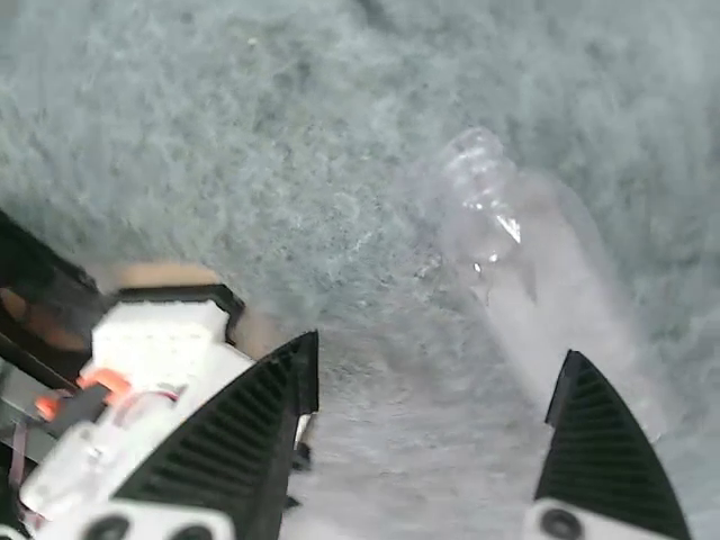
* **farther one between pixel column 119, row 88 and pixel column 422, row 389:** pixel column 422, row 389
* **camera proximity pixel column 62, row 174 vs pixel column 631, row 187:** pixel column 631, row 187
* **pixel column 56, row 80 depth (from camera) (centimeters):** 16.5
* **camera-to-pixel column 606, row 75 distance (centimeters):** 13.4
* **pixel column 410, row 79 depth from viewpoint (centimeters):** 14.4
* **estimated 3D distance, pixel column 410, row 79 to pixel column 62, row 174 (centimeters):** 13.5
